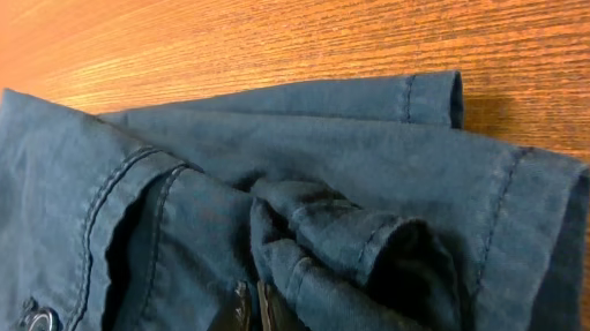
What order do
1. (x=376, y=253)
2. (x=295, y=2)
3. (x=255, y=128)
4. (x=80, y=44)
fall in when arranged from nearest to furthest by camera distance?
1. (x=376, y=253)
2. (x=255, y=128)
3. (x=295, y=2)
4. (x=80, y=44)

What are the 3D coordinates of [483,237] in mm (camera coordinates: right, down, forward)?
(41, 15, 84)

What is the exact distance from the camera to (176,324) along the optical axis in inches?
4.30

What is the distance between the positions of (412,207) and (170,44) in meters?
0.173

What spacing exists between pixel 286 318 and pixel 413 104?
0.065 m

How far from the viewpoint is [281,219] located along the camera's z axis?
107 mm

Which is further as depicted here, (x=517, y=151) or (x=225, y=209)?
(x=225, y=209)

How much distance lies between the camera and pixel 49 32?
368mm

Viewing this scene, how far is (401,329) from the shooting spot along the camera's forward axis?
77mm

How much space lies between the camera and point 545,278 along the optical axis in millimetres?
77

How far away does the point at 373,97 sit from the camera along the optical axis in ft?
0.365

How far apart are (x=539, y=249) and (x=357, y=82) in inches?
2.52

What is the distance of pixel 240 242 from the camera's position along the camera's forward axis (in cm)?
10.6

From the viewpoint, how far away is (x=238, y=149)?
0.437 ft

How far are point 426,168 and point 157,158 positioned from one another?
0.269ft

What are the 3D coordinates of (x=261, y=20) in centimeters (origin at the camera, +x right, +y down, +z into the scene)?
(-1.6, -6.7, 17.2)

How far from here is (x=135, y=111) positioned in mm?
177

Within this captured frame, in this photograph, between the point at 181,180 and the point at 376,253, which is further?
the point at 181,180

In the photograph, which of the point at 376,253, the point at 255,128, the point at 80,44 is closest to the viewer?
the point at 376,253

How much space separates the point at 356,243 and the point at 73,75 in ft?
0.927

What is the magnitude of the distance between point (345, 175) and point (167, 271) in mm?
61

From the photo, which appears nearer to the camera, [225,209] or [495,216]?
[495,216]

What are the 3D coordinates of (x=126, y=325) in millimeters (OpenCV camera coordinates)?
(-53, 51, 114)
